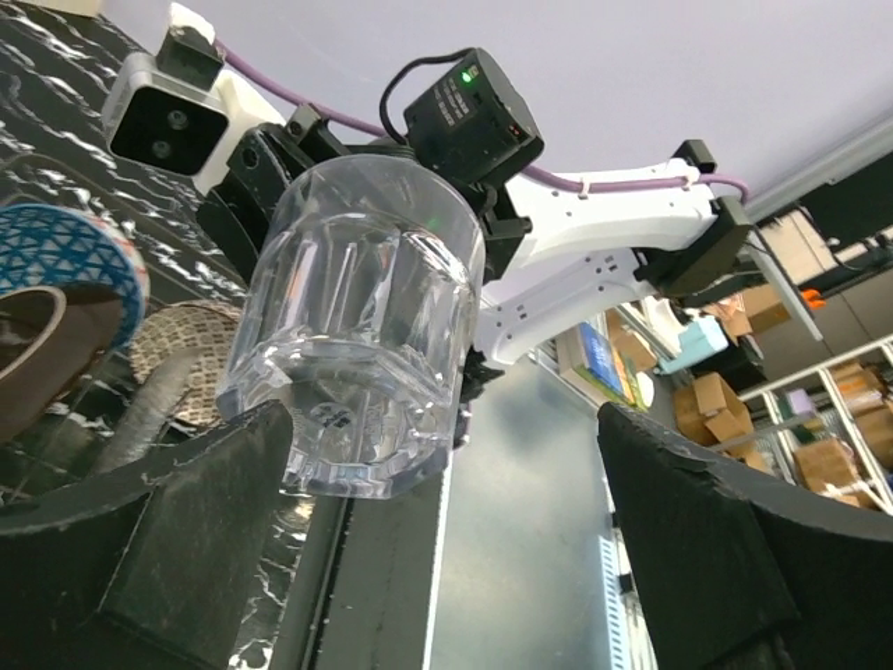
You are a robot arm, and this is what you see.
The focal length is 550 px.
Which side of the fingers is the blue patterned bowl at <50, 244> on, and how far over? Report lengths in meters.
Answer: Maybe 0.291 meters to the left.
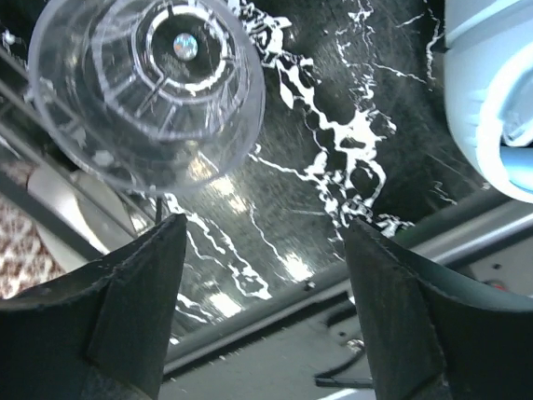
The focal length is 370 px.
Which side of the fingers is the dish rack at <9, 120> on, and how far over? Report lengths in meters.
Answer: Maybe 0.160 meters to the left.
